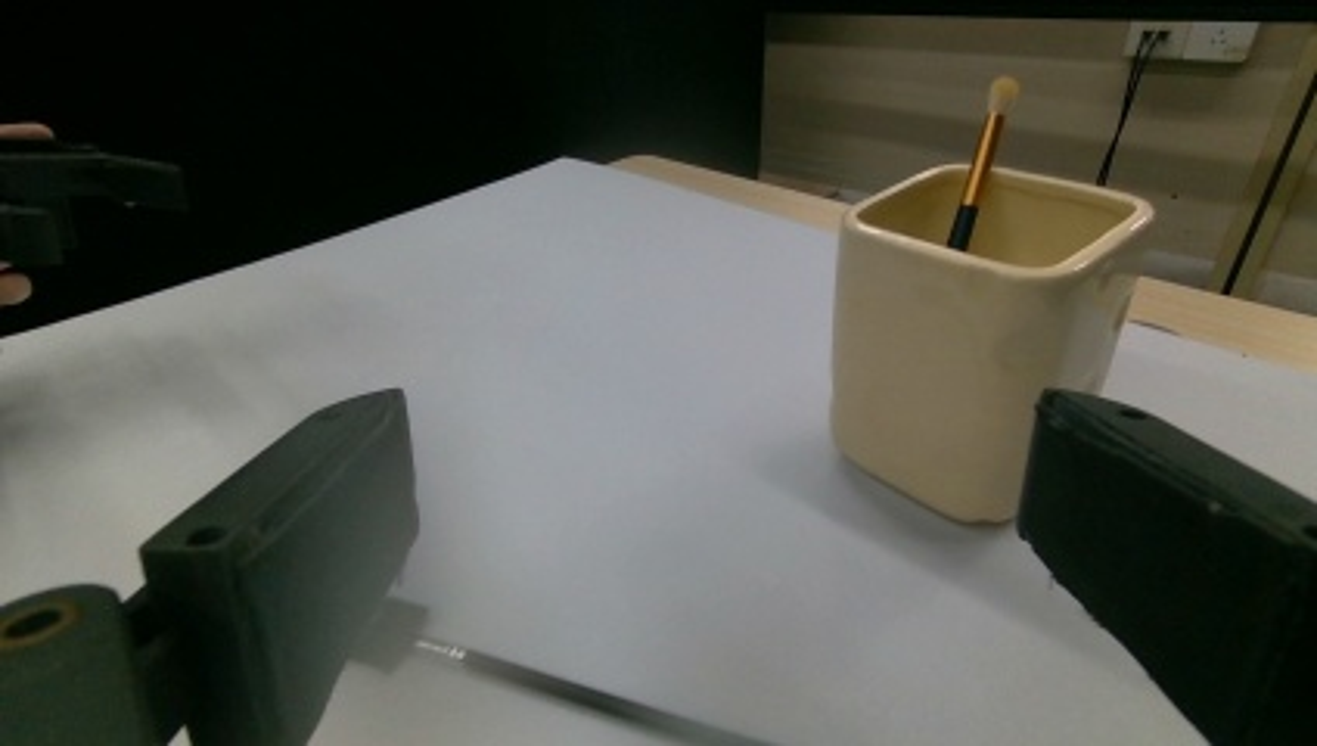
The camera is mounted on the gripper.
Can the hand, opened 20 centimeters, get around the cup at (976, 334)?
yes
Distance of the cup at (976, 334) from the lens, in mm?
Roughly 209 millimeters.
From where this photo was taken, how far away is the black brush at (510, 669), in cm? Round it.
I'd say 23 centimeters.
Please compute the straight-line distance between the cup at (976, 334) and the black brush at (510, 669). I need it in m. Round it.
Approximately 0.19 meters.
